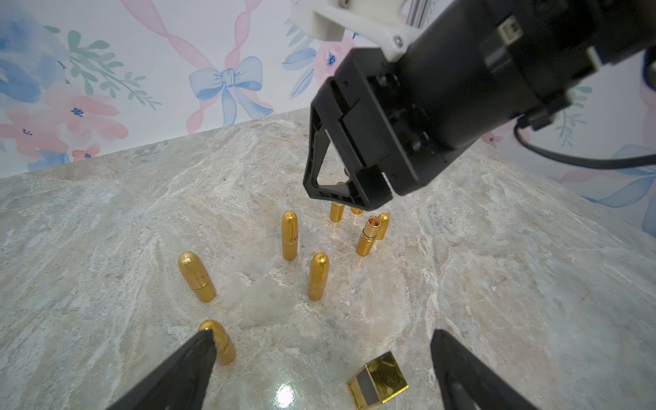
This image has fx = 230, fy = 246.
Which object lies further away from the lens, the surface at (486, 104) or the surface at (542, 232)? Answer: the surface at (542, 232)
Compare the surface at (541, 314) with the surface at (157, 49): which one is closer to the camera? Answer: the surface at (541, 314)
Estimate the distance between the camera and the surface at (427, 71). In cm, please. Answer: 10.4 cm
